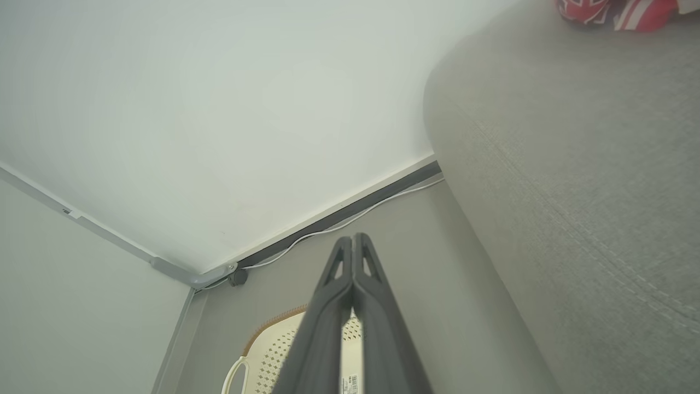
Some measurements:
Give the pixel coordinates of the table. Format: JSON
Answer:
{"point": null}
How far does the point at (382, 183) lie from the point of view of this shot? Give it in centimeters. Format: JSON
Answer:
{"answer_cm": 79.6}
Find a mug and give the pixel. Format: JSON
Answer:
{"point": null}
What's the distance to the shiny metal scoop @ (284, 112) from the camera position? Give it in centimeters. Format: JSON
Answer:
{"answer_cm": null}
Point to the seat. Format: JSON
Answer:
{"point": [574, 164]}
